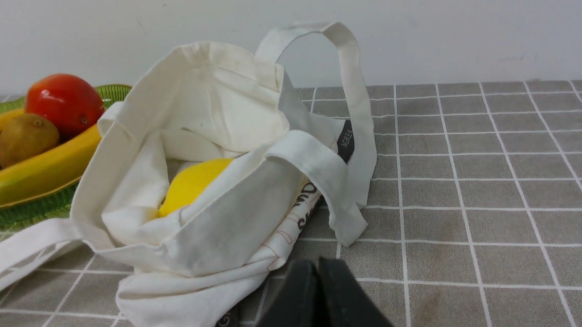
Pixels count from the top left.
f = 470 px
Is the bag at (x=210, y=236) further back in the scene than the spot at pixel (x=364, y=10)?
No.
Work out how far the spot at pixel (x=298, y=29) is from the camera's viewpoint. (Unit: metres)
0.401 metres.
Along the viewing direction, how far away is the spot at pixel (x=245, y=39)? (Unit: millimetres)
563 millimetres.
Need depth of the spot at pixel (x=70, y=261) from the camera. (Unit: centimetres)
38.2 centimetres.
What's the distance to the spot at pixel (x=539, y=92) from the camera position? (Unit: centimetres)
50.2 centimetres.
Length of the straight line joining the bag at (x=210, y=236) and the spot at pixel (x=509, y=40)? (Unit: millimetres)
401 millimetres.
